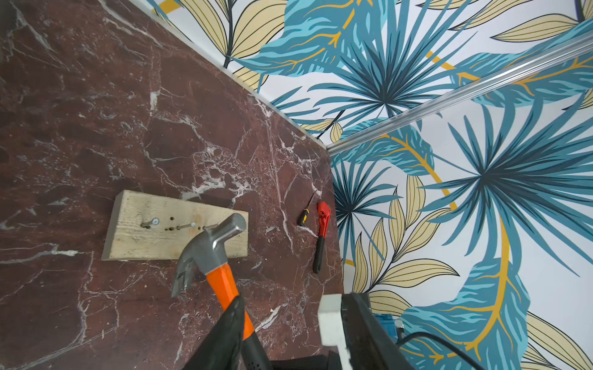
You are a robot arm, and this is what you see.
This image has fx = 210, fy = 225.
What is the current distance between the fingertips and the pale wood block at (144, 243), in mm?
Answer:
~263 mm
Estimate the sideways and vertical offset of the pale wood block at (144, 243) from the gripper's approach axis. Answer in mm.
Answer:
left by 196 mm; down by 98 mm
